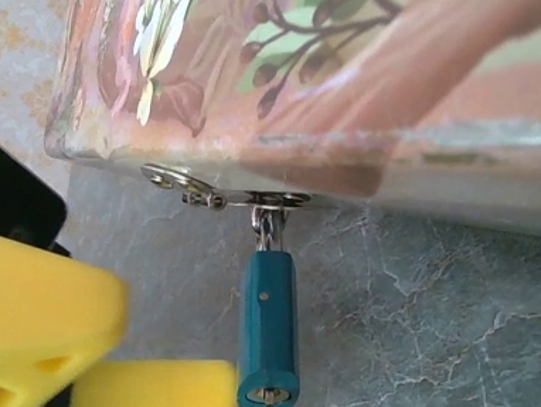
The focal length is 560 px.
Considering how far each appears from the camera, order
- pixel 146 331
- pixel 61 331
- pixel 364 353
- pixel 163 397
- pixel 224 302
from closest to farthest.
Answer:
pixel 61 331 → pixel 163 397 → pixel 364 353 → pixel 224 302 → pixel 146 331

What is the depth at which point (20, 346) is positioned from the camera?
0.300ft

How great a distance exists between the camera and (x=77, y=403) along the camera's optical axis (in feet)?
0.506

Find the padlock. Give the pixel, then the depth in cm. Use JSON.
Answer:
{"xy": [268, 328], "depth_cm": 9.8}

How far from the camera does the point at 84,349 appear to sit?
9.7 cm

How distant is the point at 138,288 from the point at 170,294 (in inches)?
2.30

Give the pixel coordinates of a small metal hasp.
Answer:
(217,197)

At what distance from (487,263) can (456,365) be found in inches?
1.03

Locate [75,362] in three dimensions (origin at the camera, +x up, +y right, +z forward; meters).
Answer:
(-0.029, -0.035, 0.098)

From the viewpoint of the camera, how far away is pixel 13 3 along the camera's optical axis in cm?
69.1

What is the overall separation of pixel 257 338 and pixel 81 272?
36 millimetres

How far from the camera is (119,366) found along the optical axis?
15.4 cm

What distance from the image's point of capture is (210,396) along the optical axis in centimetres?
13.3

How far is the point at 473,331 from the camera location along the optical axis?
5.18 inches

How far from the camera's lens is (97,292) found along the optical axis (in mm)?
103

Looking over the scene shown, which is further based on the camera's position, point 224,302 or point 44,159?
point 44,159

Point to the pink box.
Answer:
[409,44]

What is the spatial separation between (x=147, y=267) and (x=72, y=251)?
0.808 ft

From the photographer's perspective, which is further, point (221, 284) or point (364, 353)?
point (221, 284)

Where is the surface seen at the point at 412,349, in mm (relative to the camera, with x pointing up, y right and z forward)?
(-40, 39, 147)
